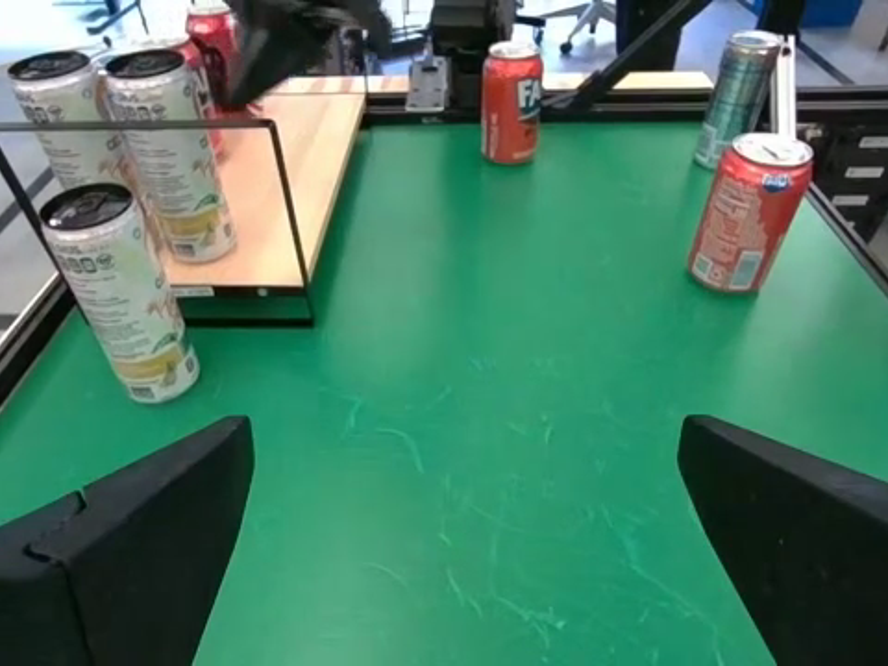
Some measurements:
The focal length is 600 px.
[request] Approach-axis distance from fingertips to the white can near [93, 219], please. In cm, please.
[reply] Approximately 25.9 centimetres.
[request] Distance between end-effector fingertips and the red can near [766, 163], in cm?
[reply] Approximately 43.8 centimetres.
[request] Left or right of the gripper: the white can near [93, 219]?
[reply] Left.
